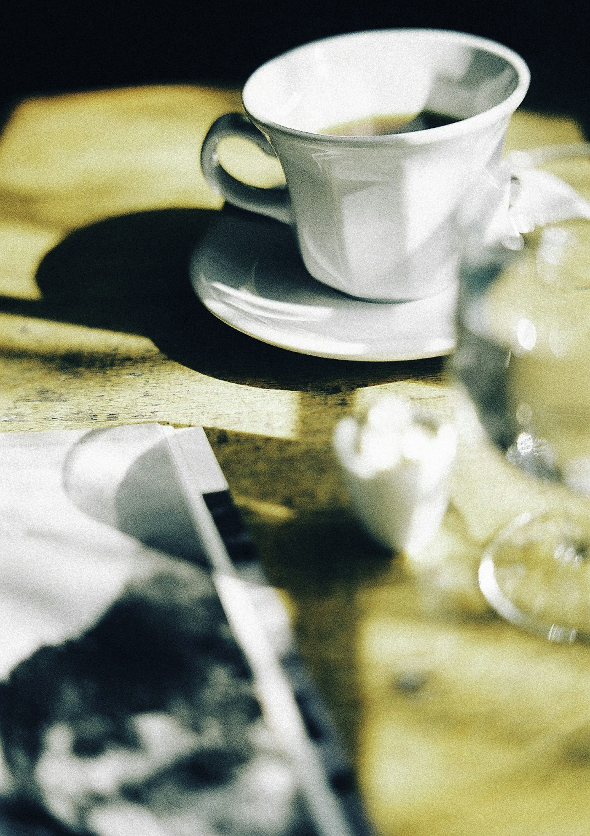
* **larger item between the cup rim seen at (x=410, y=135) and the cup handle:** The cup rim
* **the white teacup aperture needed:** 0.09 meters
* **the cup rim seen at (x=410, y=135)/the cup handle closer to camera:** The cup rim
